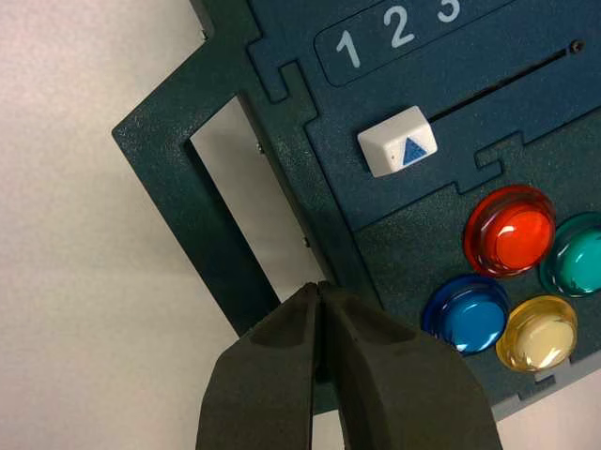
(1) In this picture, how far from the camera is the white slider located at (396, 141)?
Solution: It's roughly 10.8 centimetres from the lens.
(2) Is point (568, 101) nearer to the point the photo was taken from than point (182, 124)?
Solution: no
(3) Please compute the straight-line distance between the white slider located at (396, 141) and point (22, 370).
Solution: I'd say 22.9 centimetres.
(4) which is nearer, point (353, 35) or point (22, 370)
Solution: Closer: point (353, 35)
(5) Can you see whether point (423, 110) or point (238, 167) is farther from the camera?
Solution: point (238, 167)
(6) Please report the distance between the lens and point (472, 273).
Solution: Roughly 14.2 centimetres from the viewpoint.
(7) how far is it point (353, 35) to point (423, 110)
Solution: The distance is about 3.0 centimetres.
